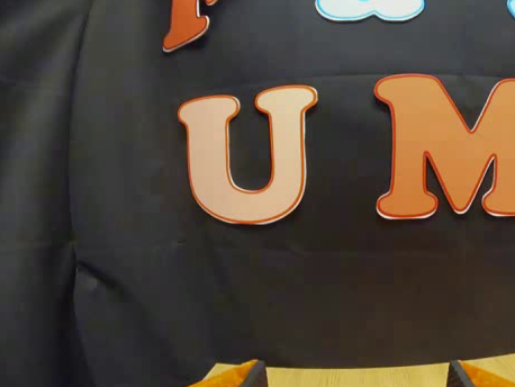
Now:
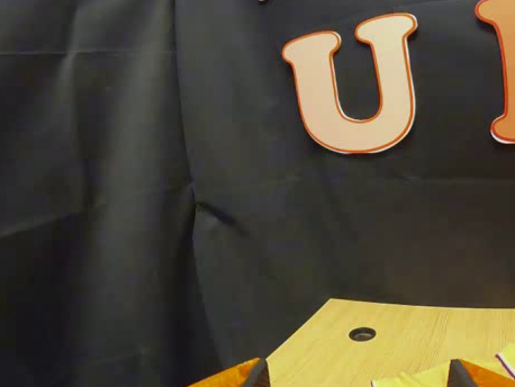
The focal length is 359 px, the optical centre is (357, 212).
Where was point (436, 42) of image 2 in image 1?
[333, 117]
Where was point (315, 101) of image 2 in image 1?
[206, 168]
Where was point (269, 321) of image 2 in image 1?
[155, 384]
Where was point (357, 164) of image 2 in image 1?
[243, 234]
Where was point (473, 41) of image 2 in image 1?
[369, 119]
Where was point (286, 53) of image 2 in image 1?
[182, 113]
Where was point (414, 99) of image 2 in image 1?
[305, 174]
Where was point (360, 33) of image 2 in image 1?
[260, 101]
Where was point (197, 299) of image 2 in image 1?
[80, 363]
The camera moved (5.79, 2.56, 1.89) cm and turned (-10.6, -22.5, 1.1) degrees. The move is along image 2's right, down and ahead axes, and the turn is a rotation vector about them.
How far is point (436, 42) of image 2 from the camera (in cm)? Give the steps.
Same point in image 1: (333, 117)
Lens distortion: too large to triangulate
Estimated depth ≈ 62.3 cm
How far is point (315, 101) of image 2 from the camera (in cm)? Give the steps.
Same point in image 1: (206, 168)
Lens distortion: too large to triangulate
Estimated depth ≈ 74.8 cm
